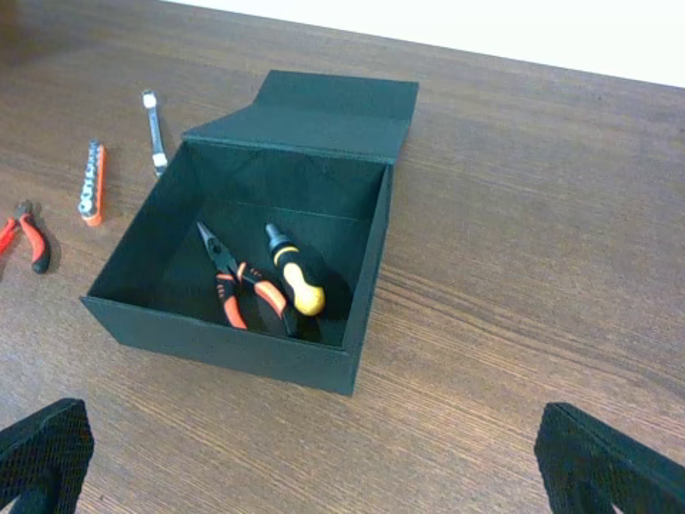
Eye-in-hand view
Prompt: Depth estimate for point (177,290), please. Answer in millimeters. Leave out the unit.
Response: 420

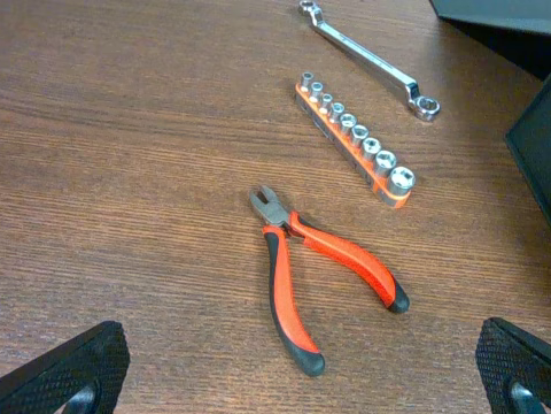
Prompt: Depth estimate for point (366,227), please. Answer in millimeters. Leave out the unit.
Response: 229

